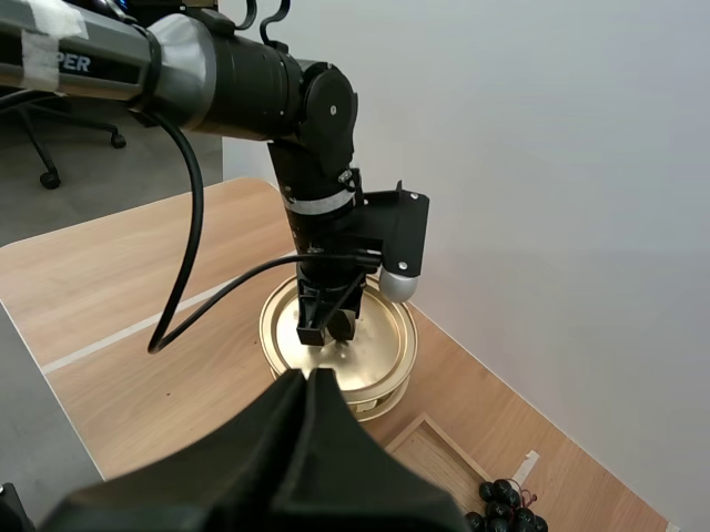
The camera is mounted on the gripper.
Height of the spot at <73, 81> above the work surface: 38.0 centimetres
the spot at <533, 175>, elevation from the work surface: 27.8 centimetres
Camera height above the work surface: 47.8 centimetres
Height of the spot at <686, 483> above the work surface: 6.5 centimetres
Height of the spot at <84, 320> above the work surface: 0.0 centimetres
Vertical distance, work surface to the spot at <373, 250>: 25.5 centimetres
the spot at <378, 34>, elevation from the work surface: 33.1 centimetres
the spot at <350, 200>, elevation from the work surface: 28.3 centimetres
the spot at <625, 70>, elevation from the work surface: 40.0 centimetres
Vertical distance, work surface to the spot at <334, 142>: 33.4 centimetres
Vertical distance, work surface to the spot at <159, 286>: 0.0 centimetres
